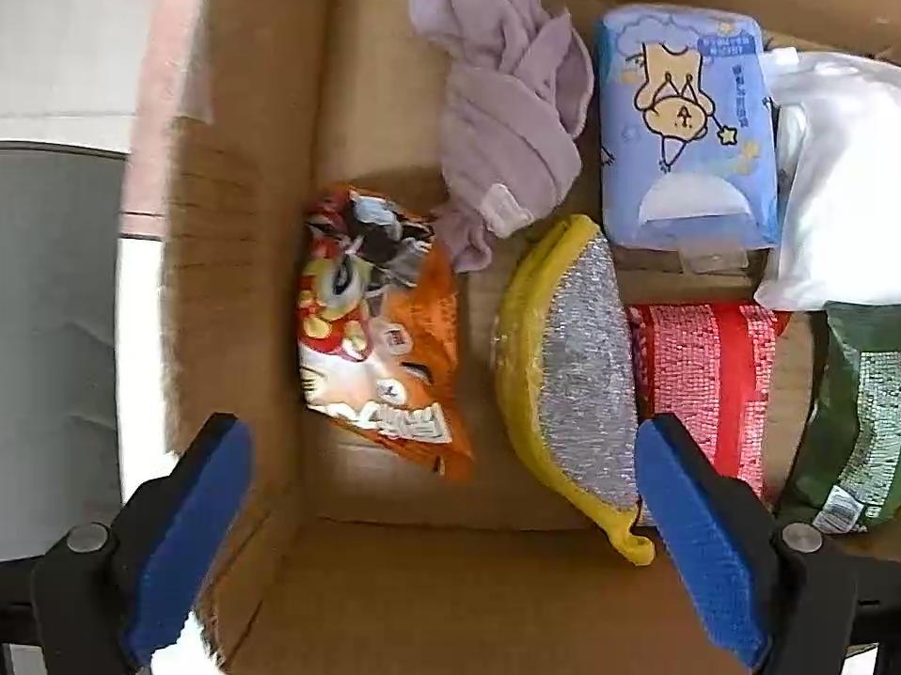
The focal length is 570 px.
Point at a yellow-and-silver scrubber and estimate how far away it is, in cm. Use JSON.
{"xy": [578, 356], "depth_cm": 20.1}
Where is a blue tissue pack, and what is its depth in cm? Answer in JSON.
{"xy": [686, 119], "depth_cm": 20.7}
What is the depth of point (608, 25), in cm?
20.8
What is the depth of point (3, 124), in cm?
97.0
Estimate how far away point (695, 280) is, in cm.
23.9
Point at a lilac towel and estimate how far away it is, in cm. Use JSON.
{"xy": [502, 91], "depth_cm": 19.4}
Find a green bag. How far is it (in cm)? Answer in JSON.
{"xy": [874, 412], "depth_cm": 17.9}
